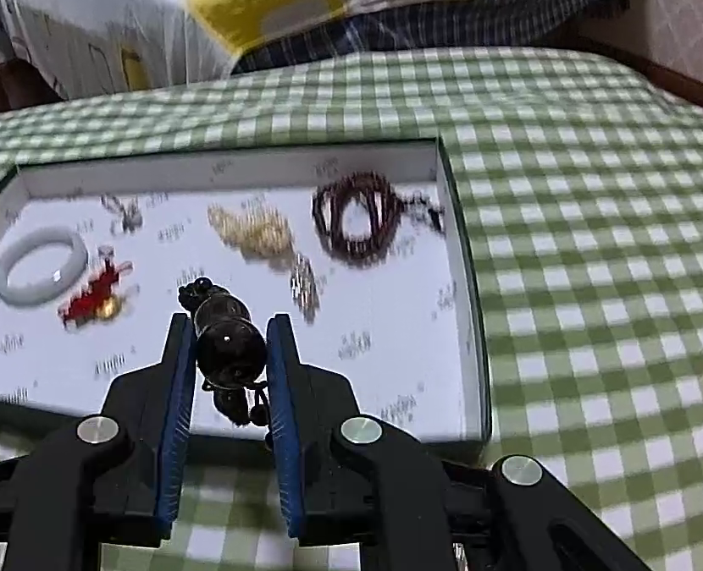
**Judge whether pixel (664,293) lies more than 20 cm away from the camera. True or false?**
True.

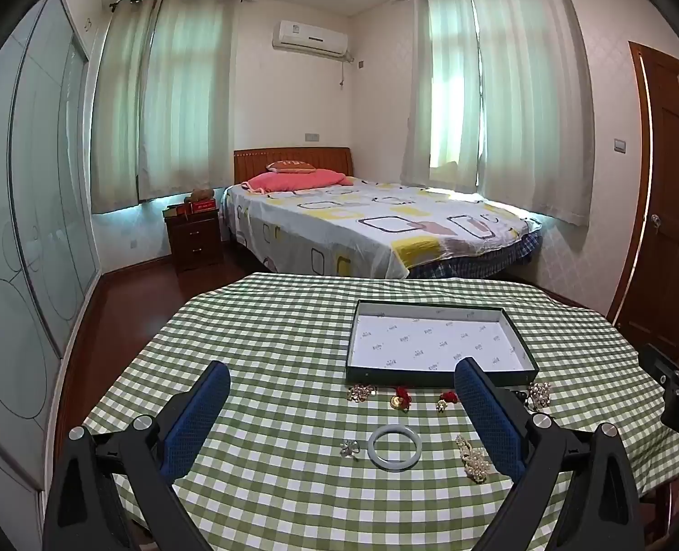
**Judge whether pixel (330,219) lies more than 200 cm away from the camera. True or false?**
False.

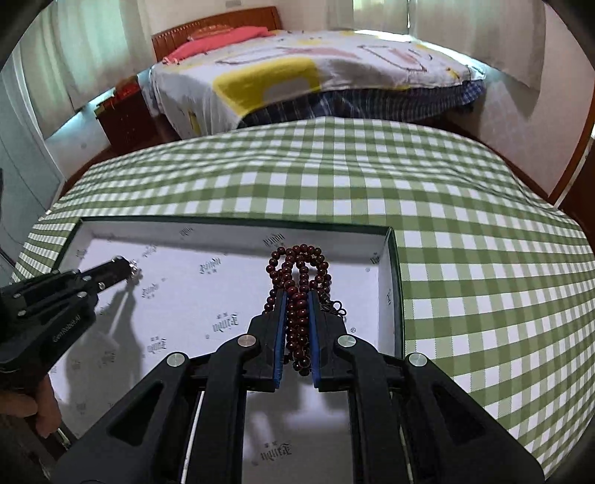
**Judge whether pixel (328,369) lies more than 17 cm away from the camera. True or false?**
False.

